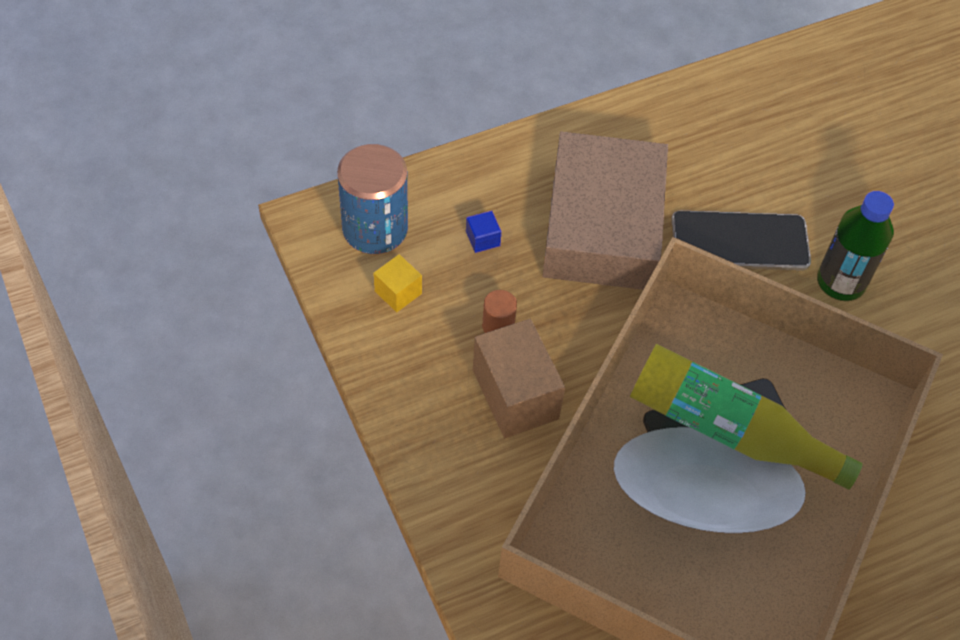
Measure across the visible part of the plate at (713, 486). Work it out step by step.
Physical size ≈ 17.9 cm
Edge pixels: (619, 451), (792, 516)
Apparent size = √((792 − 619)² + (516 − 451)²) = 185 px
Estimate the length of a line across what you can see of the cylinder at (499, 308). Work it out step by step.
Physical size ≈ 4.0 cm
Edge pixels: (499, 290), (499, 328)
Apparent size = 328 − 290 = 38 px
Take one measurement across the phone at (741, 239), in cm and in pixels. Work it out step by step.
Physical size ≈ 14.9 cm
Edge pixels: (676, 238), (808, 242)
Apparent size = √((808 − 676)² + (242 − 238)²) = 132 px
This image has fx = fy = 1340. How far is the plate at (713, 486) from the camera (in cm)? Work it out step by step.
Depth = focal length × physical size / apparent size = 1340 × 17.9 / 185 = 129.7 cm
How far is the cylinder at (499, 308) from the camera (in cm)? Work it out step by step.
Depth = focal length × physical size / apparent size = 1340 × 4.0 / 38 = 141.1 cm
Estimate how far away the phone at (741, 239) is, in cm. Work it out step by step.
Depth = focal length × physical size / apparent size = 1340 × 14.9 / 132 = 151.3 cm
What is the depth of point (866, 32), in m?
1.704
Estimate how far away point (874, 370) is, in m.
1.434
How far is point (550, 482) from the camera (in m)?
1.324
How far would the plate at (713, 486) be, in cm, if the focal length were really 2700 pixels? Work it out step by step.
Depth = focal length × physical size / apparent size = 2700 × 17.9 / 185 = 261.2 cm
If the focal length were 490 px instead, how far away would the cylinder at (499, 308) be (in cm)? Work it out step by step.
Depth = focal length × physical size / apparent size = 490 × 4.0 / 38 = 51.6 cm
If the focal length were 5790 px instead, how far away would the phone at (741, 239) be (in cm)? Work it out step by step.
Depth = focal length × physical size / apparent size = 5790 × 14.9 / 132 = 653.6 cm
